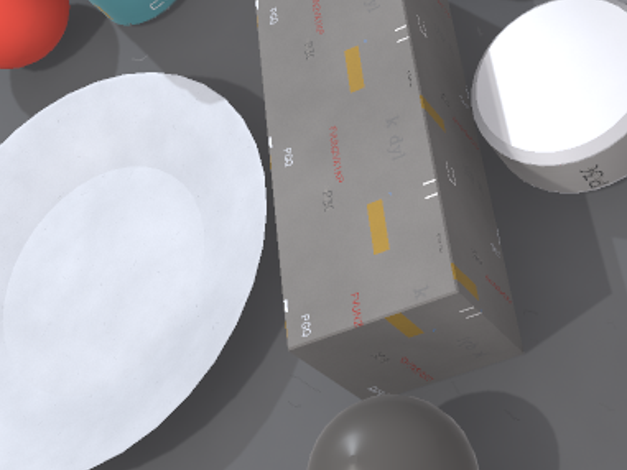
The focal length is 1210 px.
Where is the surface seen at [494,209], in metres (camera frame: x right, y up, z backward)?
(0.081, 0.011, -0.542)

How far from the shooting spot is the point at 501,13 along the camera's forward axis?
586mm

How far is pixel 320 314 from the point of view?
0.478 meters

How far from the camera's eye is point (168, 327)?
602 mm

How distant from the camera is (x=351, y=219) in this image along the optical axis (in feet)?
1.607

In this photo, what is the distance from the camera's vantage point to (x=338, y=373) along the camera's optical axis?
50.3 cm

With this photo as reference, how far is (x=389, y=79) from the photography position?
51.1cm

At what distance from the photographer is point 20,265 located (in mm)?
673

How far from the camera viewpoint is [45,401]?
24.40 inches

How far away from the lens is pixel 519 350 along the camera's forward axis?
502 millimetres

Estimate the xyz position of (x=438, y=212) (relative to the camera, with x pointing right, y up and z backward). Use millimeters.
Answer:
(49, 9, -470)

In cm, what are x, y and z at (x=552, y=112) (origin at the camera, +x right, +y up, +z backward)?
(10.1, 5.1, -50.6)
